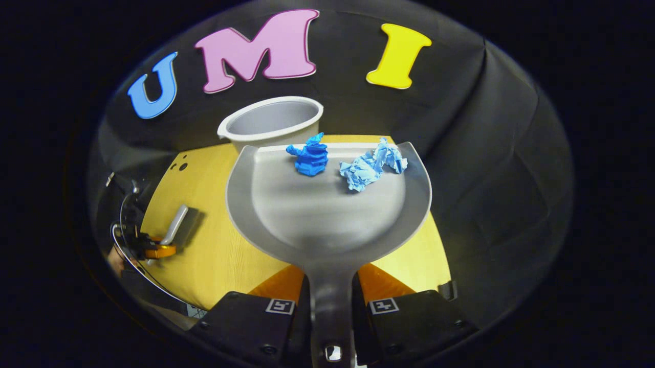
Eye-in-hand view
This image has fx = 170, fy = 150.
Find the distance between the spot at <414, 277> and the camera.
12 inches
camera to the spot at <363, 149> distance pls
7 inches
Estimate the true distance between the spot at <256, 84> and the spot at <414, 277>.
27 inches
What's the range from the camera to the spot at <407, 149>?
7 inches
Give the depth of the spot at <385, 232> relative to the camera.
6 inches
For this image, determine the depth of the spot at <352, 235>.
6 inches
